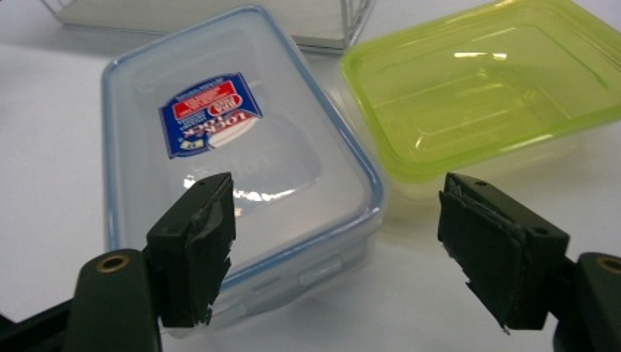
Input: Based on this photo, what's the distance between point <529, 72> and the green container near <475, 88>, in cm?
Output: 3.7 centimeters
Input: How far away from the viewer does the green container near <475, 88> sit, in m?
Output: 0.235 meters
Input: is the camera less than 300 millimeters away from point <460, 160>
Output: yes
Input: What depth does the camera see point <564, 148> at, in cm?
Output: 20.1 centimeters
